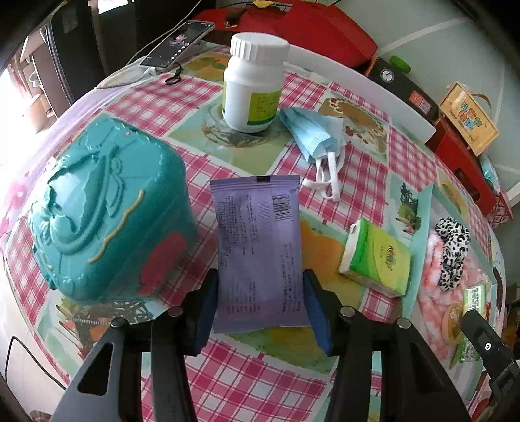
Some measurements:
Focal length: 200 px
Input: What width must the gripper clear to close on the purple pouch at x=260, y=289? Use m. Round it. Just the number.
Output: 0.05
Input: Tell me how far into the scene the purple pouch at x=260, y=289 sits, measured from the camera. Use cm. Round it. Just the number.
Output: 11
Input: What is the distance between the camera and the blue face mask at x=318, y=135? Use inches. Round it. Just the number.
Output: 6
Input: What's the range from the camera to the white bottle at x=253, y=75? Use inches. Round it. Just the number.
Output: 5
